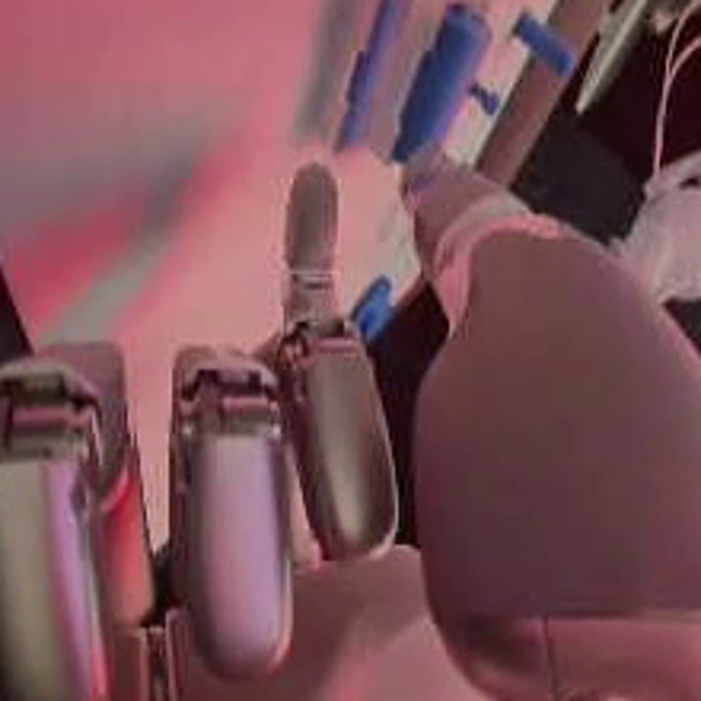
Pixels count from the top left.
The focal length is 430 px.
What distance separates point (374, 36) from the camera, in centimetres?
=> 12.1 cm.
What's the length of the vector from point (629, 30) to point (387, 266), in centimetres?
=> 175.8 cm.
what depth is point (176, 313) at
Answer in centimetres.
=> 15.6 cm.
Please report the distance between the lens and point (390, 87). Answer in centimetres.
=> 15.1 cm.
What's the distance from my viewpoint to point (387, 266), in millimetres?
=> 368 mm.
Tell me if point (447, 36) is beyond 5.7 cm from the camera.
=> Yes.
